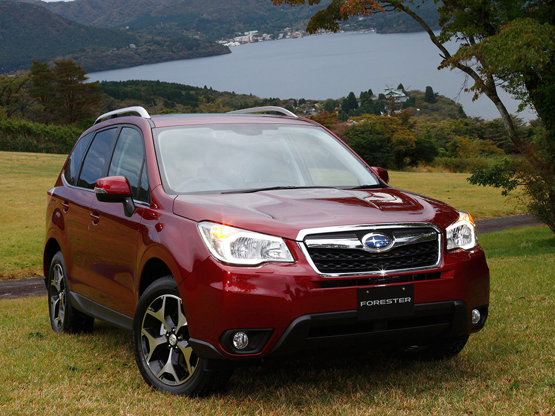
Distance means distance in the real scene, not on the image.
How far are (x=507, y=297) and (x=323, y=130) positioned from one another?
331 centimetres

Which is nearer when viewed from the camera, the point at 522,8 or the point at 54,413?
the point at 54,413

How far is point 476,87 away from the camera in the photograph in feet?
57.3

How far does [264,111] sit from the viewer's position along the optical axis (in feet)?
21.1

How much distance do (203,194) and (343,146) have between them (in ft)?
5.46

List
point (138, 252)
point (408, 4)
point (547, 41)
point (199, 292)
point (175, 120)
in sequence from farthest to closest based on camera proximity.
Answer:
point (408, 4) > point (547, 41) > point (175, 120) > point (138, 252) > point (199, 292)

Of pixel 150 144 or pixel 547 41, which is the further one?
pixel 547 41

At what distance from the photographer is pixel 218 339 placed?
3.58 m

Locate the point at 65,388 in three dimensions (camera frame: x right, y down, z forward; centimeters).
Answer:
(-145, 124, 433)

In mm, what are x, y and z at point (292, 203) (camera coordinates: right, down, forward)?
(99, -30, 4035)

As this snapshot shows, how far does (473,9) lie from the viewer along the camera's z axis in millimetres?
17062

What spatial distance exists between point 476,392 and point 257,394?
4.52 feet

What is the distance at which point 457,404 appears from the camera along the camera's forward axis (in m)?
3.72

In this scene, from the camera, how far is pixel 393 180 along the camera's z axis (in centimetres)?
4584

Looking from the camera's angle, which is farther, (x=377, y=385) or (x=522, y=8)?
(x=522, y=8)

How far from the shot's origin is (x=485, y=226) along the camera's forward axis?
75.4ft

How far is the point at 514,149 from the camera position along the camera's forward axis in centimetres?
1822

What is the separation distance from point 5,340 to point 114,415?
3006mm

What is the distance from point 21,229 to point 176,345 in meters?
21.1

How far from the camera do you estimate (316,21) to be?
67.2ft

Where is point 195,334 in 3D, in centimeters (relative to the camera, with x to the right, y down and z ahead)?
(-48, 75, 373)

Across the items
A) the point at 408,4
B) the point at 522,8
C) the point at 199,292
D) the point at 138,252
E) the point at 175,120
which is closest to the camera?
the point at 199,292

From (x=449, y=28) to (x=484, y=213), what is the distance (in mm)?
10729
